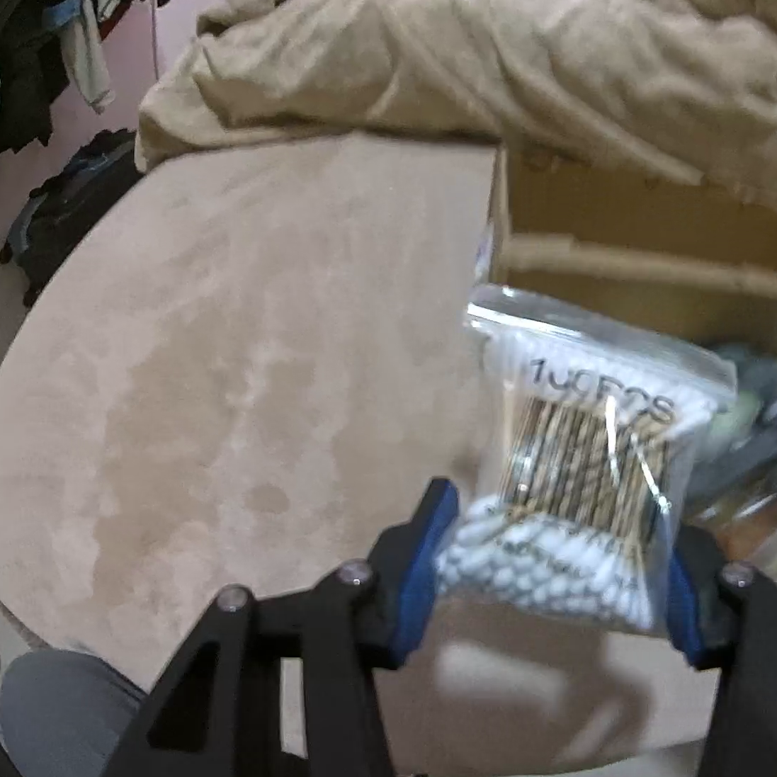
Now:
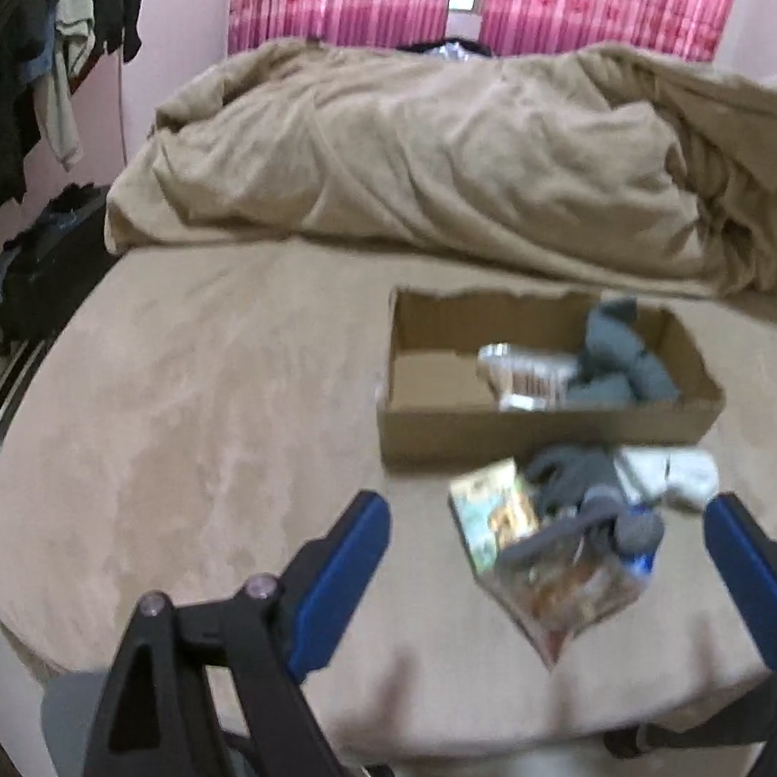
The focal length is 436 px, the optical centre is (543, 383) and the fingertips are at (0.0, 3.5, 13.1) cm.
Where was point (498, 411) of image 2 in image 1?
[665, 281]
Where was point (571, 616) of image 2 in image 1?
[762, 566]
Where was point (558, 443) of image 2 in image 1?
[730, 342]
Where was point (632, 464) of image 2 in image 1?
out of view
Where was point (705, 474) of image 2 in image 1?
out of view
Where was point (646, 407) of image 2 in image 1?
out of view
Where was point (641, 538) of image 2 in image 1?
out of view
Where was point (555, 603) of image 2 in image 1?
[746, 551]
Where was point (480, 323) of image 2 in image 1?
[602, 207]
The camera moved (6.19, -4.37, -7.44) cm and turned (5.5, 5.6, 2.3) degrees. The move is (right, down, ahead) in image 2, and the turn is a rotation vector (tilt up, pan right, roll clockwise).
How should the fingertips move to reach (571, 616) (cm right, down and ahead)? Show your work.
In image 1: (762, 566)
Lens distortion: too large to triangulate
Depth by eye: about 22.3 cm
Right of the camera: about 1.6 cm
Down from the camera: about 13.3 cm
Offset = (right, down, depth) - fingertips = (1.6, 13.3, 22.3) - (0.0, 3.5, 13.1) = (1.6, 9.8, 9.2) cm
Between the fingers? no
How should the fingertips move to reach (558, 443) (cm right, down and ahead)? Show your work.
In image 1: (730, 342)
Lens distortion: small
Corrected for the turn = (730, 342) rotated by (-5.5, -5.6, -2.3) degrees = (680, 378)
Disparity in x = 680 - 558 = 122 px
Pixels from centre = 680 - 543 = 137 px
Depth = (focal length * move right - pixels from centre * move ahead) / disparity = (436 * 6.19 - 137 * (-7.44)) / 122 = (2698.84 - (-1019.28)) / 122 = 3718.12 / 122 = 30.5 cm
Right of the camera = (x - centre x) * depth / focal length = (558 - 543) * 30.5 / 436 = 1.0 cm
Down from the camera = (y - centre y) * depth / focal length = (443 - 383) * 30.5 / 436 = 4.2 cm
Offset = (right, down, depth) - fingertips = (1.0, 4.2, 30.5) - (0.0, 3.5, 13.1) = (1.0, 0.7, 17.4) cm
Between the fingers? no
